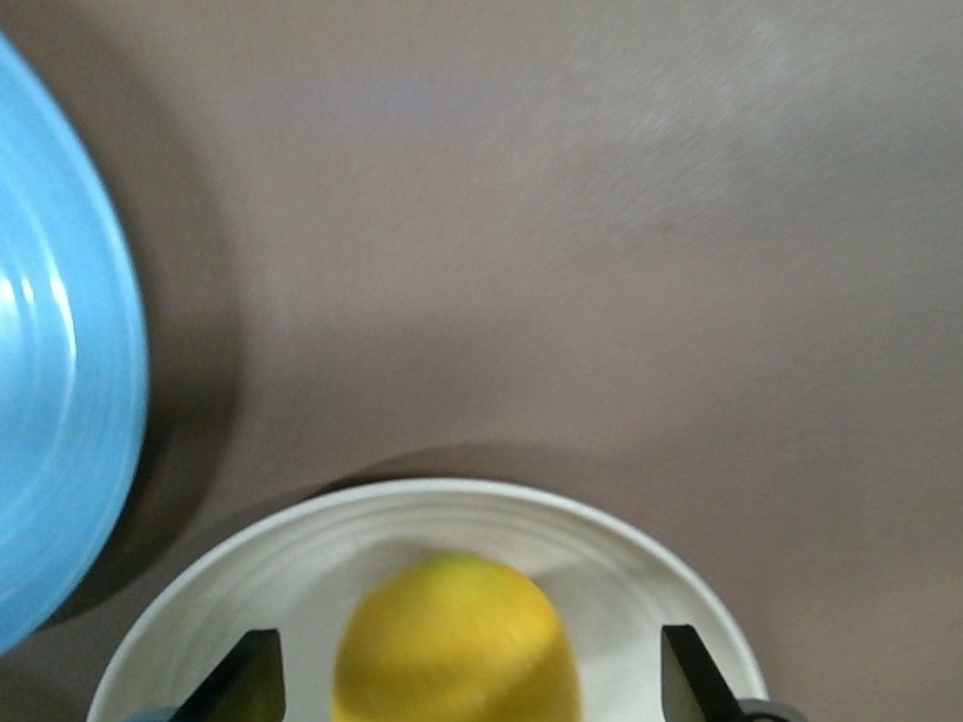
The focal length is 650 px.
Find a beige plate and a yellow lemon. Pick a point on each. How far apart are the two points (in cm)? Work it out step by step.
Beige plate: at (646, 574), depth ~ 18.4 cm
Yellow lemon: at (459, 672), depth ~ 15.5 cm
Difference in the image plane ~ 5.3 cm
Depth difference = 18.4 - 15.5 = 2.9 cm
Distance = sqrt(difference in the image plane**2 + depth difference**2) = sqrt(5.3**2 + 2.9**2) = 6.0 cm
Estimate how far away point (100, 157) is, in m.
0.164
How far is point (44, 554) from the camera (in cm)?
16.4
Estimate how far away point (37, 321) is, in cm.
16.2
